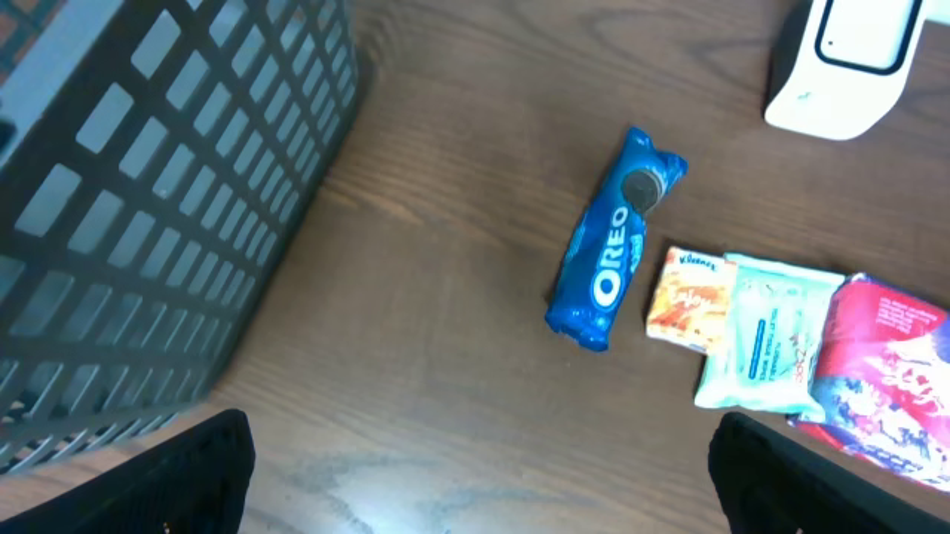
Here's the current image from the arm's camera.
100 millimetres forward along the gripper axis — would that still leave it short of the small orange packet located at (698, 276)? Yep.
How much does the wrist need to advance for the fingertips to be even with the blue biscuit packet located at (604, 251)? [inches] The blue biscuit packet located at (604, 251): 10.9 inches.
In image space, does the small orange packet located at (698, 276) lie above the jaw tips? Yep.
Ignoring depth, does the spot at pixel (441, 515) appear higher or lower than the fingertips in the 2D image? In the 2D image, the spot at pixel (441, 515) appears lower than the fingertips.
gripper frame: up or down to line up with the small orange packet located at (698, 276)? In the tool frame, pointing straight at the small orange packet located at (698, 276) requires the gripper to move down.
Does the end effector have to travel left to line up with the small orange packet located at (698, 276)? Nope.
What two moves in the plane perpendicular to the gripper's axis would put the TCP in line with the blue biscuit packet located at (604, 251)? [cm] The gripper should go 10.0 centimetres right and 8.5 centimetres down.
